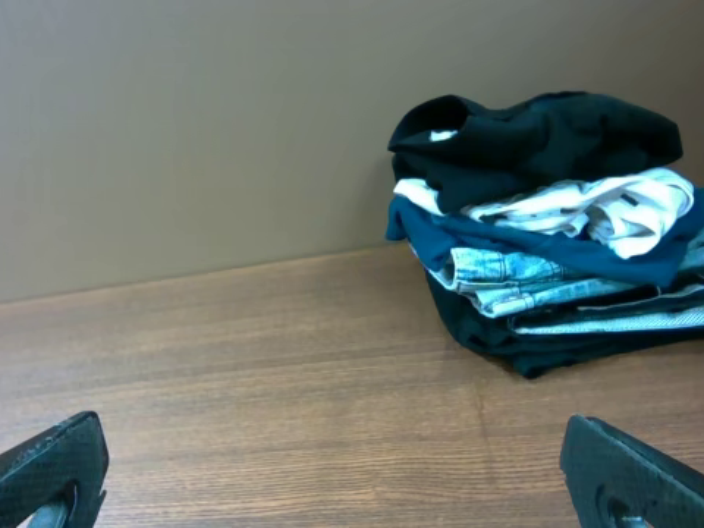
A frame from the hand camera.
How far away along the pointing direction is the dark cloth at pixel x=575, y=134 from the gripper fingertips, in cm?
about 32.5 centimetres
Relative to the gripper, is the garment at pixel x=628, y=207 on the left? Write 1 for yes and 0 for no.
0
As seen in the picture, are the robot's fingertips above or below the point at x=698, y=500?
above
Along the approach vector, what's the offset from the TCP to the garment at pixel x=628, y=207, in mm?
about 281 millimetres
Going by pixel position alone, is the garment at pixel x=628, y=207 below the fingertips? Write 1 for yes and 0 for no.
0
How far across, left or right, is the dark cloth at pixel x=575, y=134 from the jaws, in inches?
right by 7.3 inches
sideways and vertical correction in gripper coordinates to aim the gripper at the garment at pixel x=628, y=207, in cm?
right by 21.8 centimetres and down by 4.2 centimetres
